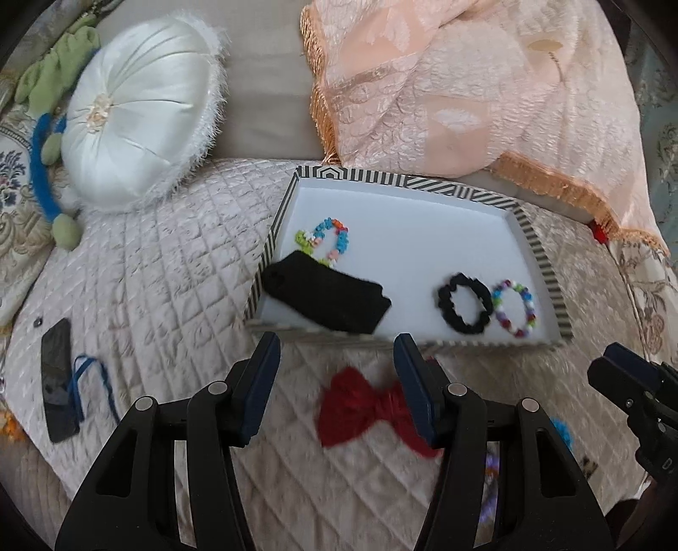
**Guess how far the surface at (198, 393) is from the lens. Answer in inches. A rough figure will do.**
3 in

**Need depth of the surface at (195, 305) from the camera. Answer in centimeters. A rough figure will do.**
24 cm

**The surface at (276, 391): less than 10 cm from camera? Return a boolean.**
false

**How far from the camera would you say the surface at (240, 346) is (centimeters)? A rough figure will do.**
22 cm

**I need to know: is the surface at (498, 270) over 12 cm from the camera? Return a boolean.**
true

